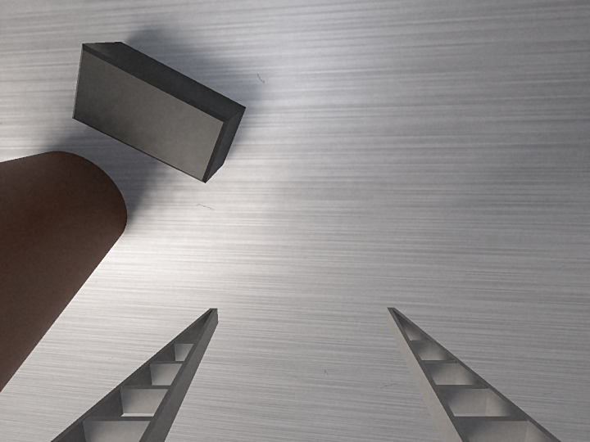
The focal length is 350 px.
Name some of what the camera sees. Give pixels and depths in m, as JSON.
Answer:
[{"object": "block", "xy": [155, 109], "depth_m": 0.120}]

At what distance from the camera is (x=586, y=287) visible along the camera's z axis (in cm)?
16.0

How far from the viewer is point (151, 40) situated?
0.438 feet

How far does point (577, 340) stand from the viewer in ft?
0.57

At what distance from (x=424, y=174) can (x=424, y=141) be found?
0.01 metres

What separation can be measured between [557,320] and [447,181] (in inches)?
3.82

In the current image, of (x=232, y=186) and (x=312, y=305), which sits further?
(x=312, y=305)

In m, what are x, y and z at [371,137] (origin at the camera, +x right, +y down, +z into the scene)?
(0.031, -0.034, 0.140)

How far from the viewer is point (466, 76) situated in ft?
0.41

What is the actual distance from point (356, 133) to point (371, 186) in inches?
0.95

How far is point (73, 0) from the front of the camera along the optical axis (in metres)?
0.13

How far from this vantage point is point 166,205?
6.64 inches

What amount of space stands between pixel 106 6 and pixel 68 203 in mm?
76

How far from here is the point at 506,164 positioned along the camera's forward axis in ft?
0.45

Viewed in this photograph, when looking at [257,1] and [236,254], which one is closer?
[257,1]

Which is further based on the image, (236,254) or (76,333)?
(76,333)

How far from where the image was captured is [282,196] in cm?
15.8

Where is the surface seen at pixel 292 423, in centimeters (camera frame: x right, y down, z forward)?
(-0.1, 14.2, 24.1)
